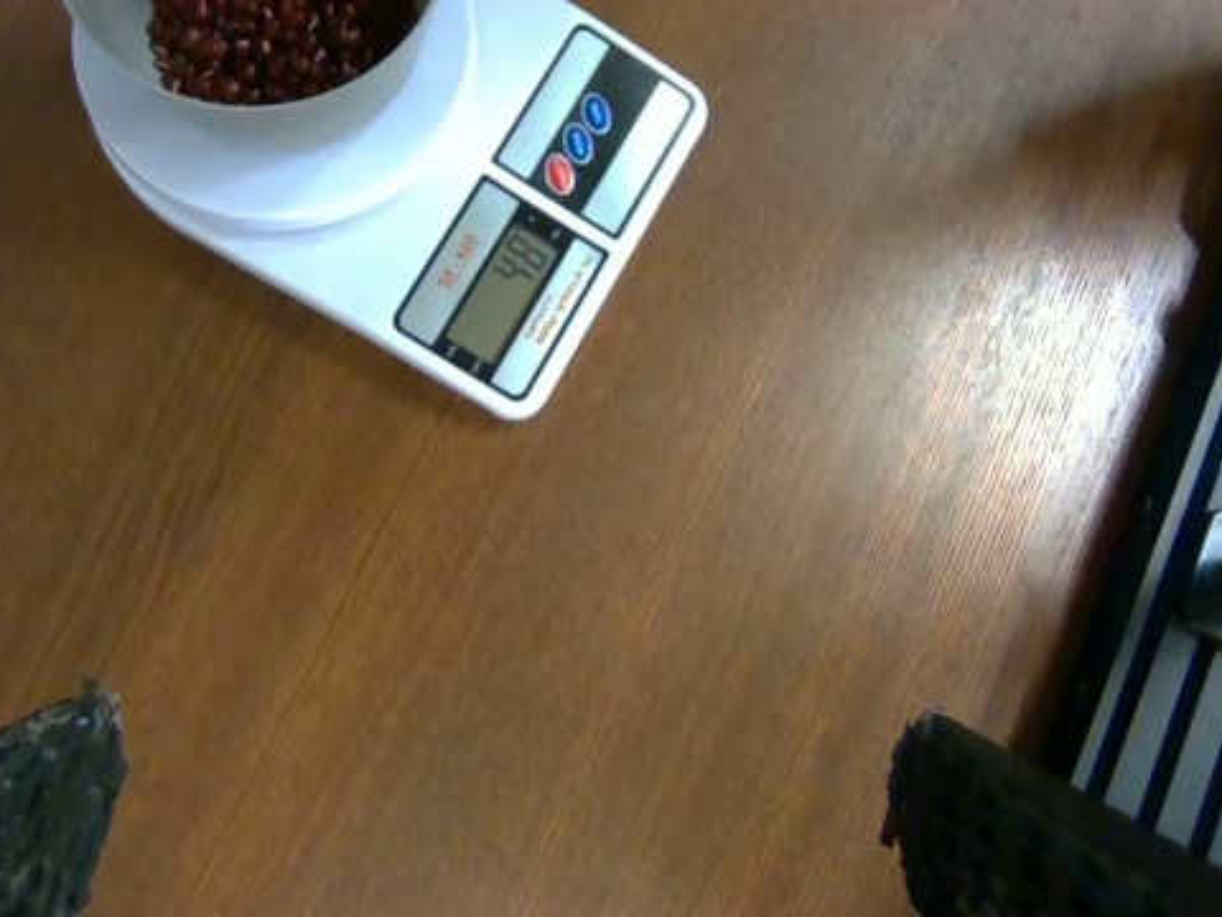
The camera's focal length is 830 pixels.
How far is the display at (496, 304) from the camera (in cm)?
31.4
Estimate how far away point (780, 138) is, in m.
0.34
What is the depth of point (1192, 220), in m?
0.35
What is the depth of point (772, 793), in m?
0.30
